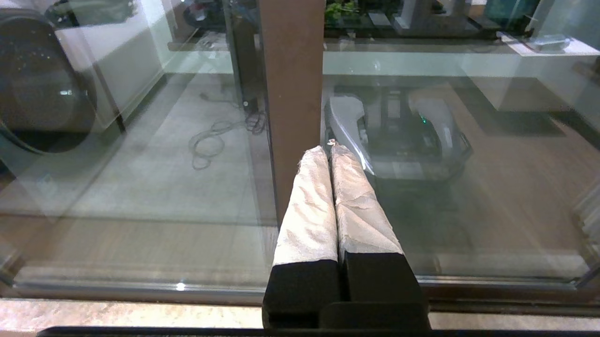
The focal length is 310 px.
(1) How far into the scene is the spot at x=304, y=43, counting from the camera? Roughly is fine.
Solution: 11 inches
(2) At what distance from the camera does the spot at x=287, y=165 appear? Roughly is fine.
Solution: 15 inches
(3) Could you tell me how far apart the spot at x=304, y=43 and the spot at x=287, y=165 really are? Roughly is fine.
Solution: 6 inches
